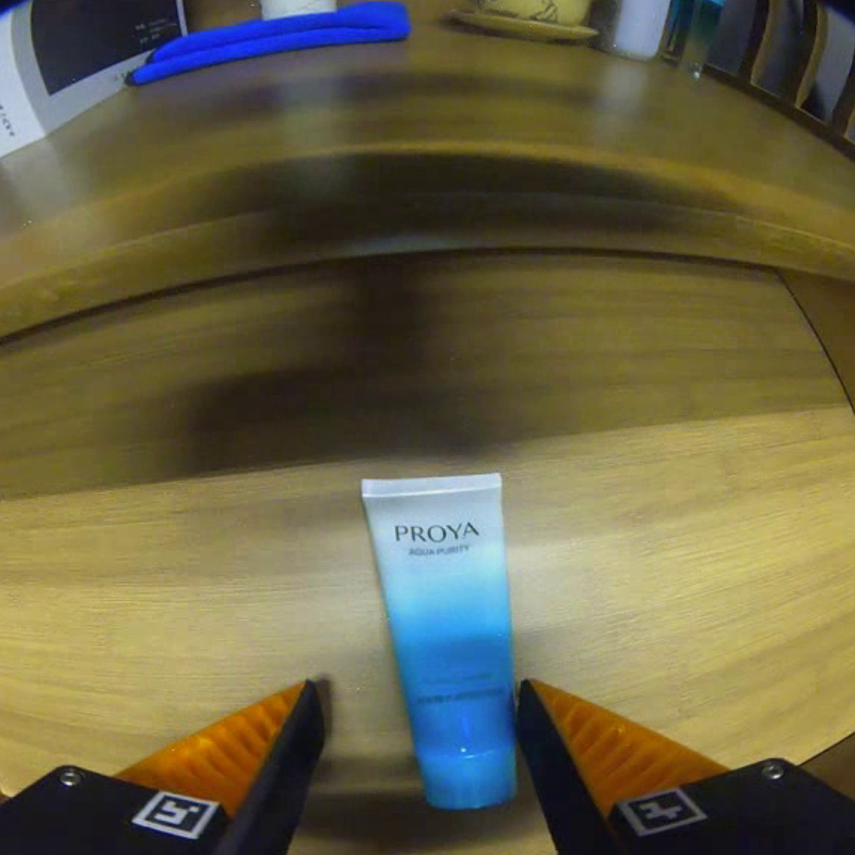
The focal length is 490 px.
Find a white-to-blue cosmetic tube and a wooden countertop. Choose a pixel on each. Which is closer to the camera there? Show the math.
White-to-blue cosmetic tube: at (445, 633), depth ~ 13.9 cm
Wooden countertop: at (403, 124), depth ~ 8.0 cm
Comparison: 8.0 < 13.9
Answer: wooden countertop
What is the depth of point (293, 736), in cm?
11.7
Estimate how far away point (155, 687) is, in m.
0.148
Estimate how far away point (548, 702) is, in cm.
12.6
